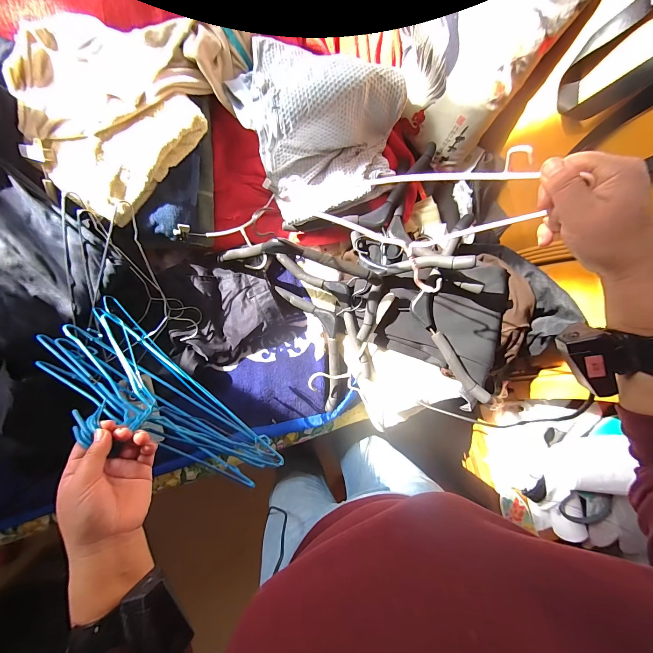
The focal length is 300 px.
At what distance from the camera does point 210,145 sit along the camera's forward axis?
637mm

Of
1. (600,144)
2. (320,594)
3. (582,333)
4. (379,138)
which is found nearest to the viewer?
(320,594)

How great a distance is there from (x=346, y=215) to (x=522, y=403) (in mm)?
704

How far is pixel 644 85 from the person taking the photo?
17.38 inches

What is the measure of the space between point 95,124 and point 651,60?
2.909ft

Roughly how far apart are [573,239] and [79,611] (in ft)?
1.719

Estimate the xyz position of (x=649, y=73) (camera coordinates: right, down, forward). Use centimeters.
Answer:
(47.2, -37.1, 43.4)

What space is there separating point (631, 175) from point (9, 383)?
3.018 ft

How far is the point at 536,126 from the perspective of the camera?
0.578m

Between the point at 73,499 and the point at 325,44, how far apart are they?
0.878 meters

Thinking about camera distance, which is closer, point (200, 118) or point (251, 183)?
point (200, 118)

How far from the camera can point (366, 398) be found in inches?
30.03

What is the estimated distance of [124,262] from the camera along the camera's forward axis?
1.950ft

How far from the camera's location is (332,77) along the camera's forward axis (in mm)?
551

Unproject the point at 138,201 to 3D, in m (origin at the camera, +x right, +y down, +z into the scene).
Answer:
(-0.375, -0.250, 0.591)

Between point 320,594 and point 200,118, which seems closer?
point 320,594

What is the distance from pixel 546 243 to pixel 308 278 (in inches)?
20.47

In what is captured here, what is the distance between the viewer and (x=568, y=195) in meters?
0.234

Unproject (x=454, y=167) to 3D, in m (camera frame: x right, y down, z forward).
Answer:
(0.301, -0.373, 0.696)

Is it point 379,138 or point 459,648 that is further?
point 379,138

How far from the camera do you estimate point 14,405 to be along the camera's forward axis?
592 mm

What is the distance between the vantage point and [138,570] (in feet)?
0.938

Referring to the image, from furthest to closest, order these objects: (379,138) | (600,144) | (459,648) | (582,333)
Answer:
(379,138) > (600,144) > (582,333) > (459,648)
